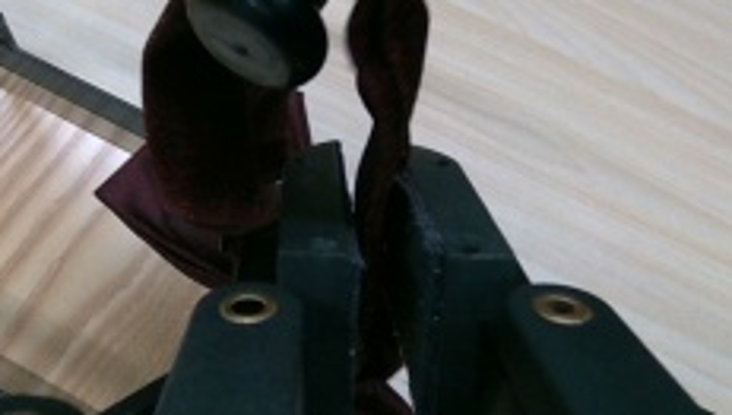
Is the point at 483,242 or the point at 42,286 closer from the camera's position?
the point at 483,242

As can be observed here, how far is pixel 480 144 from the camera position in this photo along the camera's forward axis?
0.934ft

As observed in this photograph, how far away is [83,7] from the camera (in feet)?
0.909

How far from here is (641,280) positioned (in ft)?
0.896

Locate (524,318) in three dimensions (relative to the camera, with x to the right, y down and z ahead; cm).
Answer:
(1.6, 1.1, 7.2)

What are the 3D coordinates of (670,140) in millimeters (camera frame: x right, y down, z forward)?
(128, -29, 302)

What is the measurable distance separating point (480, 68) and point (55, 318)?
0.196 meters

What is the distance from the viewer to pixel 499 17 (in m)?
0.314

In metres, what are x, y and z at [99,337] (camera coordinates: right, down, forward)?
(-0.087, 0.042, 0.221)

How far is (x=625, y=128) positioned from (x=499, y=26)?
0.229 feet

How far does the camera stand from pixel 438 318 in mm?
81

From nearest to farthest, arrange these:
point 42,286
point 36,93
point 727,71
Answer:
point 42,286 < point 36,93 < point 727,71

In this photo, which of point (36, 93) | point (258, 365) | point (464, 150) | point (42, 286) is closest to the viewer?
point (258, 365)

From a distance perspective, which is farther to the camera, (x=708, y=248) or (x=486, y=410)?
(x=708, y=248)

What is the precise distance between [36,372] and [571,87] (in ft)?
0.781

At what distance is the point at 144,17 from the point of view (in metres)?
0.280

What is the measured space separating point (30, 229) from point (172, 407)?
0.653ft

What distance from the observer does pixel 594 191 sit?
0.935ft

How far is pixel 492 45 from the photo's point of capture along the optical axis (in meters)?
0.306

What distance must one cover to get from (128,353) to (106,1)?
0.495ft

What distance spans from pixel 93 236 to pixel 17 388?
0.054 metres

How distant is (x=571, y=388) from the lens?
0.062 meters
